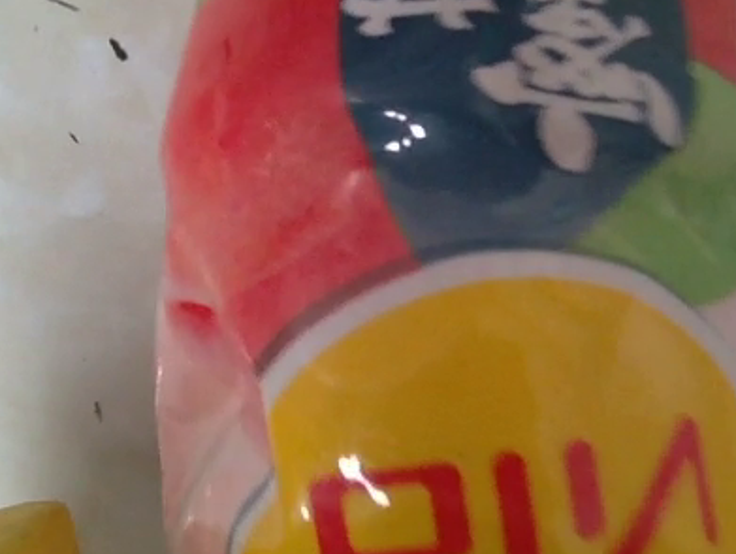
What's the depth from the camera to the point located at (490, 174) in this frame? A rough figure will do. Roughly 0.06 m.
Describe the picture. A blurry close-up shows a shiny plastic package in red, dark blue, green and yellow on a pale surface with dark specks.
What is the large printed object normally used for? packaging a product
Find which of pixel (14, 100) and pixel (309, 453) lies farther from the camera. Pixel (14, 100) sits farther back.
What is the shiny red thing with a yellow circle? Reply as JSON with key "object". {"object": "plastic package"}
